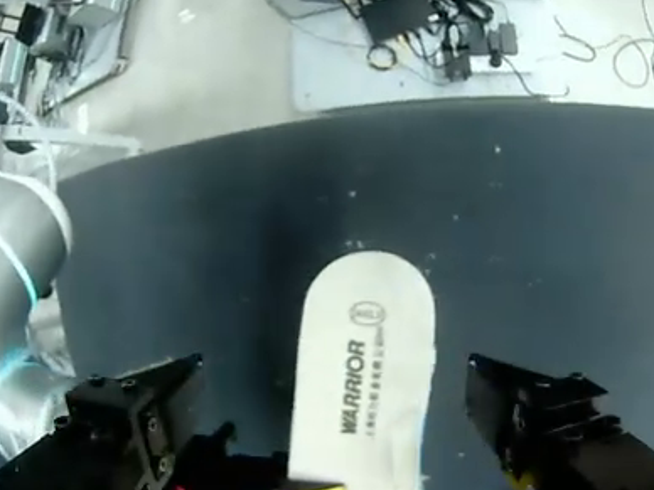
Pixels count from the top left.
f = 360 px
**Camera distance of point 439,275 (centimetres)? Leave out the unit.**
27.9

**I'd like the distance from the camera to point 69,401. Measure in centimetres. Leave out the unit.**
6.5

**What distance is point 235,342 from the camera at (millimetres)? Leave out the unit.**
361

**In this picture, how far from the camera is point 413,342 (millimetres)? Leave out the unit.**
161

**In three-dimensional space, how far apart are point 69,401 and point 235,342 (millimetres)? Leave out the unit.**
305

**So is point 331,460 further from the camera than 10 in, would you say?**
No.

